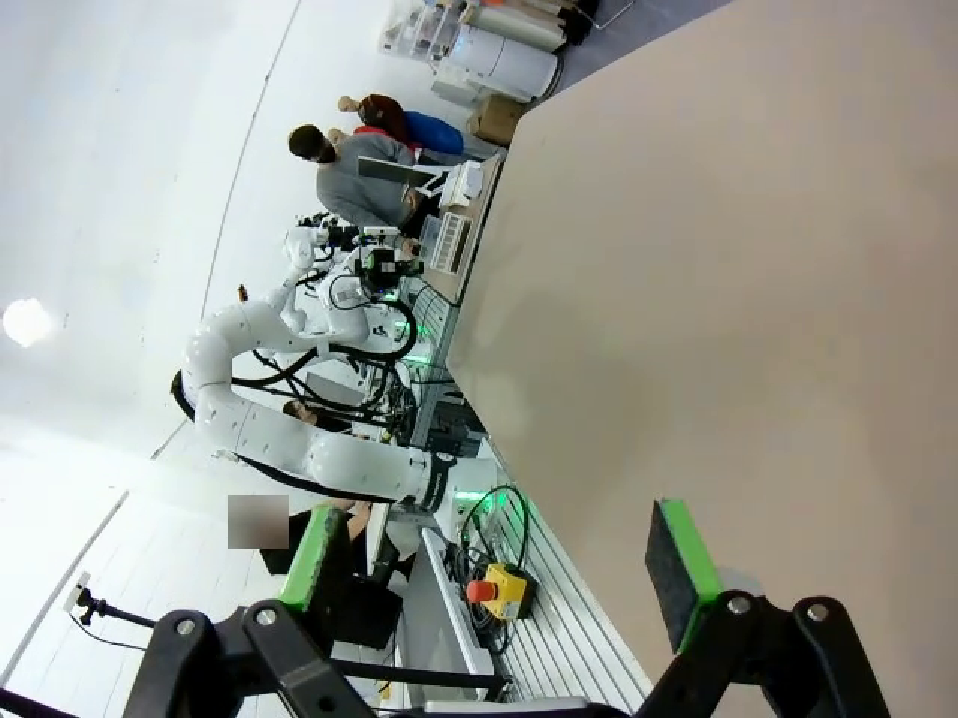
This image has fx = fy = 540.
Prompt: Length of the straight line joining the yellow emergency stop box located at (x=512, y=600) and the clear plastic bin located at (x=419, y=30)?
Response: Approx. 4.262 m.

